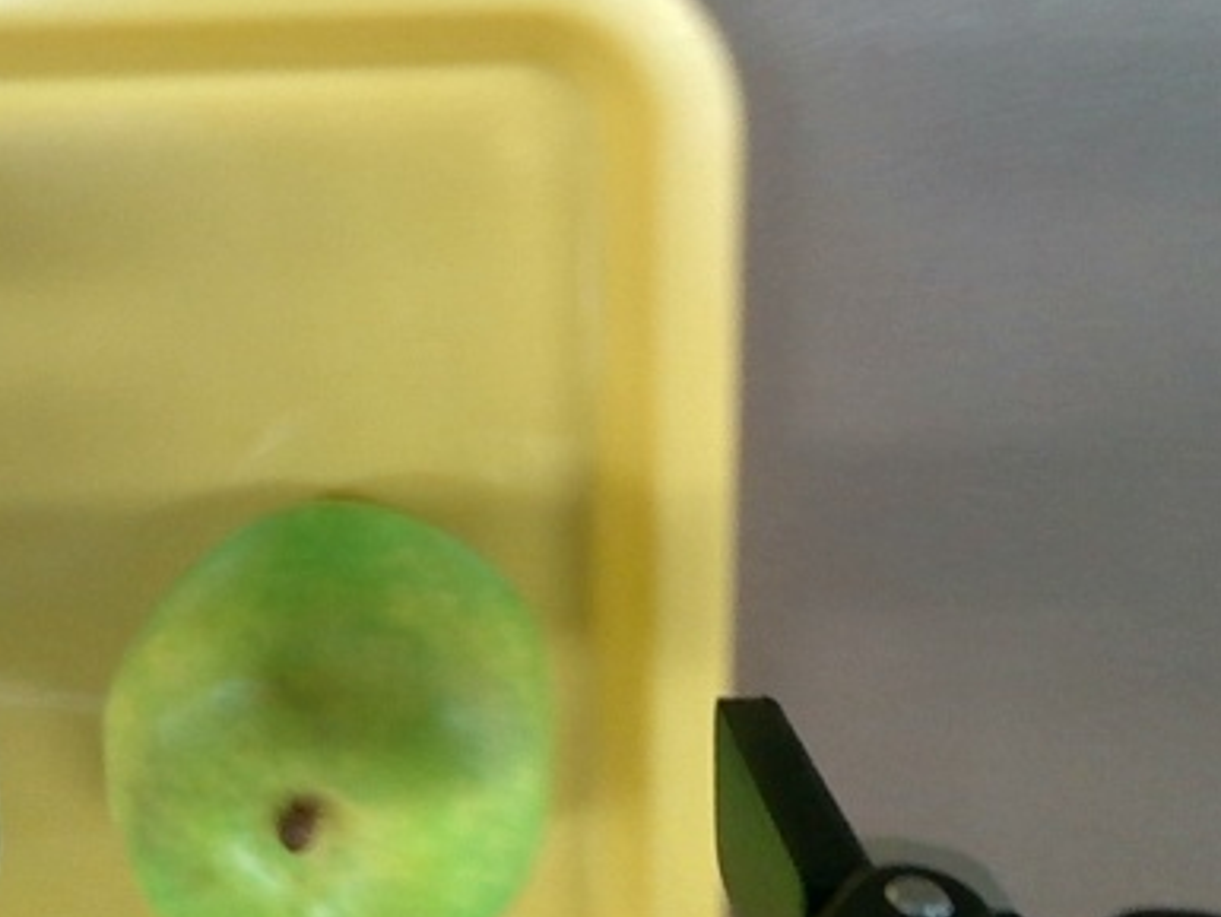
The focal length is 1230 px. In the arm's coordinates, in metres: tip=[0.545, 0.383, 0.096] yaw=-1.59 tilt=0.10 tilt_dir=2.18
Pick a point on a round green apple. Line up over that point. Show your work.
Round green apple: at (325, 715)
Going straight down, the gripper lands at: (395, 565)
Offset right in the picture ≈ -0.010 m
Offset up in the picture ≈ -0.016 m
Picture right, in the arm's axes = (cos(yaw), sin(yaw)) = (cos(-1.59), sin(-1.59)) = (-0.019, -1.000)
Picture up, in the arm's axes = (-sin(yaw), cos(yaw)) = (1.000, -0.019)
Move = offset right · picture right + offset up · picture up = -0.010 · (-0.019, -1.000) + (-0.016) · (1.000, -0.019) = (-0.016, 0.010) m
Goal = tip + move = (0.545, 0.383) + (-0.016, 0.010) = (0.529, 0.393) m
Length of the move = √((-0.016)² + 0.010²) = 0.019 m
Lined up already (within 0.02 m)? 0.019 < 0.02, so yes
